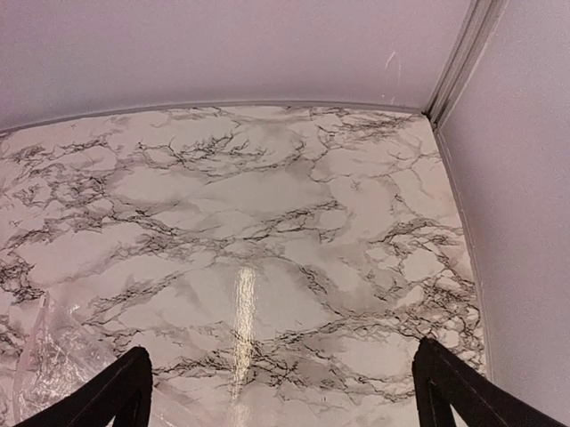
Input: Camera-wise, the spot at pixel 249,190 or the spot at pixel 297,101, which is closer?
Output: The spot at pixel 249,190.
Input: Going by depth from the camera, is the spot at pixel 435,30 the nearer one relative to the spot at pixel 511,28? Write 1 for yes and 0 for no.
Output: 0
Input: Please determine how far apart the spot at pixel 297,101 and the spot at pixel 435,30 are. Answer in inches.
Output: 9.8 inches.
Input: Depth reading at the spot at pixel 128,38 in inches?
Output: 14.6 inches.
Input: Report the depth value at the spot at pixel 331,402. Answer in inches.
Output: 10.6 inches.
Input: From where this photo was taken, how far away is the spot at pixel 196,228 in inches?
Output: 14.4 inches.
